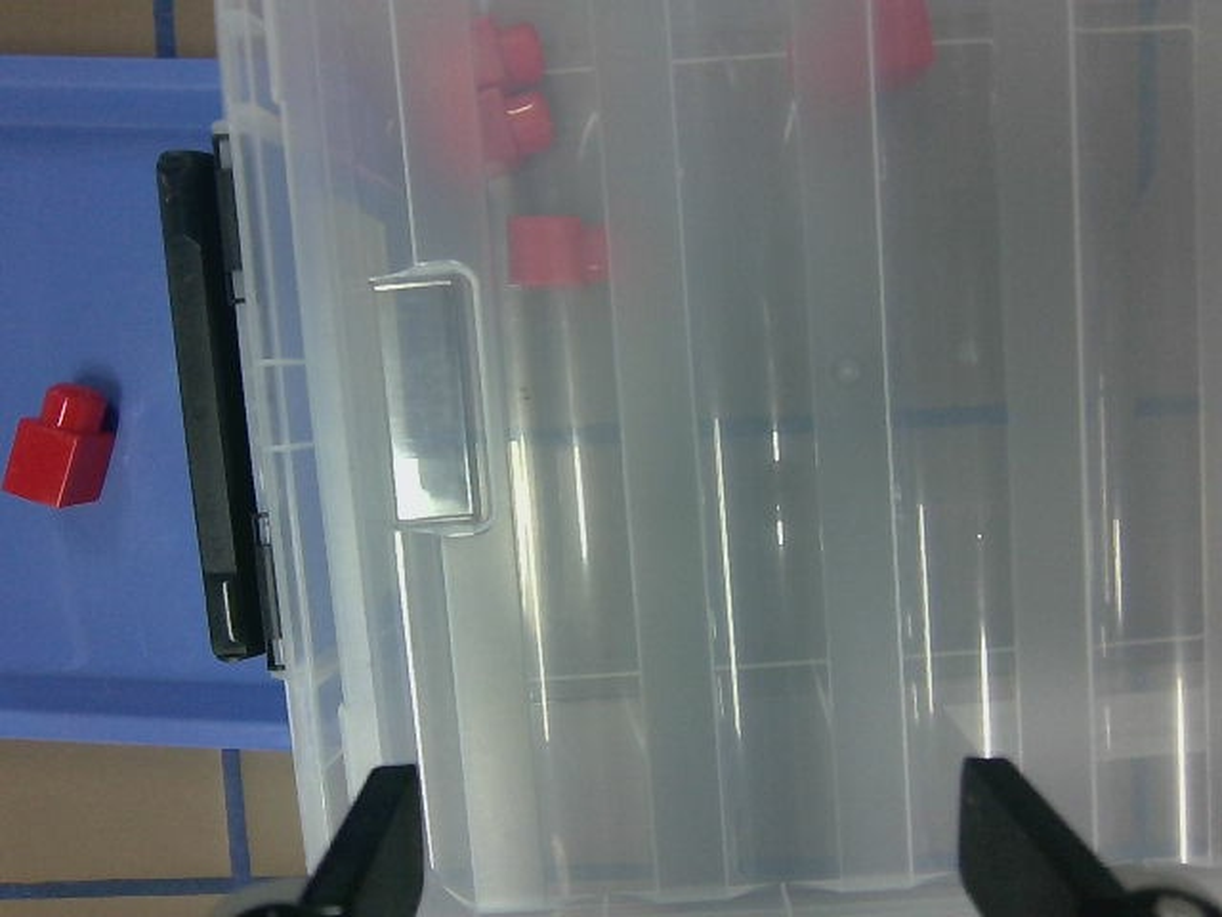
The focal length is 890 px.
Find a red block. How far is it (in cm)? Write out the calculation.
Location: (62, 447)
Endpoints: (46, 503), (80, 387)
Span in pixels = √((80 - 46)² + (503 - 387)²) = 121 px
Physical span ≈ 5.9 cm
Depth = focal length · physical span / span in pixels = 890 · 5.9 / 121 = 43.4 cm
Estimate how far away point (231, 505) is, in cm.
31.2
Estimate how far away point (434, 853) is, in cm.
39.3
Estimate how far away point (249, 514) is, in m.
0.316
